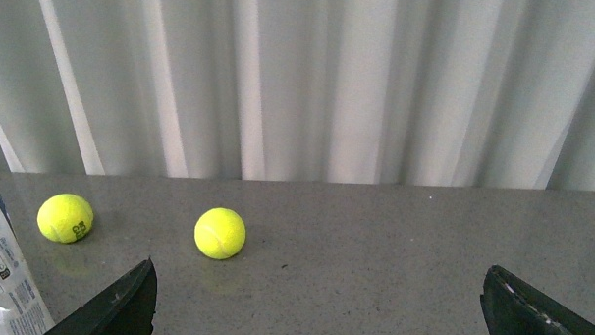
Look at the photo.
I need the approach-axis distance from the fingertips to the can at [9, 316]. (in millimeters)
=> 122 millimeters in the pointing direction.
Is the can at [9, 316] further left than the gripper is?
=> Yep
Give the vertical distance between the gripper's pointing direction and the can at [9, 316] in the hand-mounted camera view. (in millimeters)
=> Just 156 millimeters down.
